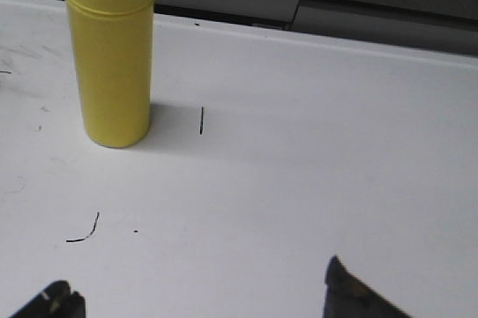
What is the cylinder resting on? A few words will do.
A white, flat surface.
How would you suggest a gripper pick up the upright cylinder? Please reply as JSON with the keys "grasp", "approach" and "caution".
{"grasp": "close the fingers around opposite sides of its body", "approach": "keep the fingers level and centre them on the cylinder", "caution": "squeeze gently at first and avoid tipping it over"}
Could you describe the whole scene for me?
A yellow cylindrical object stands upright toward the upper left of a white surface marked with a few dark strokes and specks. Most of the rest of the surface is empty, with a dark strip beyond its far edge. Two dark shapes, likely the gripper's fingertips, poke in at the bottom of the view.
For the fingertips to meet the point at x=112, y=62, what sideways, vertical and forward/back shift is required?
For the jaws to reach the point at x=112, y=62, they need to travel 6.5 cm to the left, 4.5 cm up and 24.1 cm forward.
